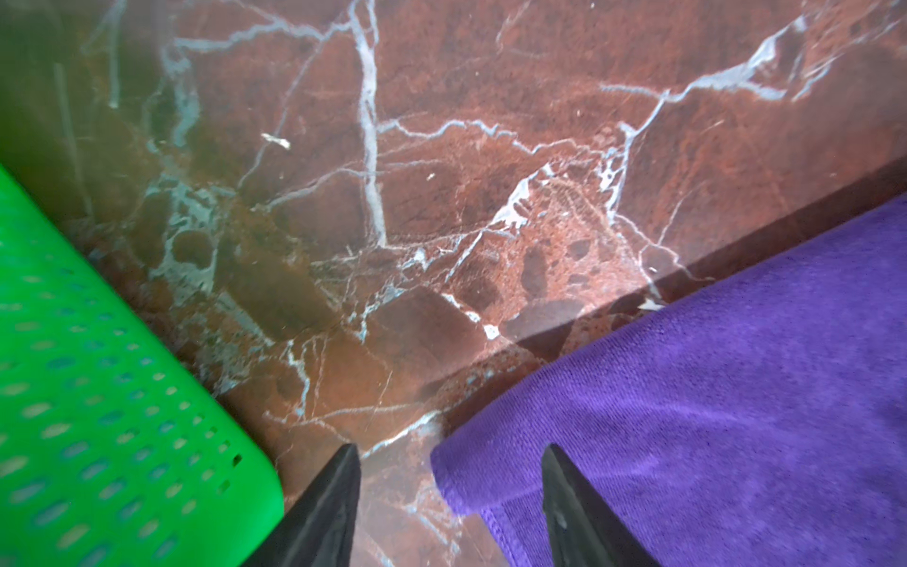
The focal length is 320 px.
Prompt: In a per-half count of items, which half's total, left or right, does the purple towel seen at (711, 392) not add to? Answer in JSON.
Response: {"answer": "left"}

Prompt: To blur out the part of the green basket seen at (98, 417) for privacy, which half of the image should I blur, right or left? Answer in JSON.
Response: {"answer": "left"}

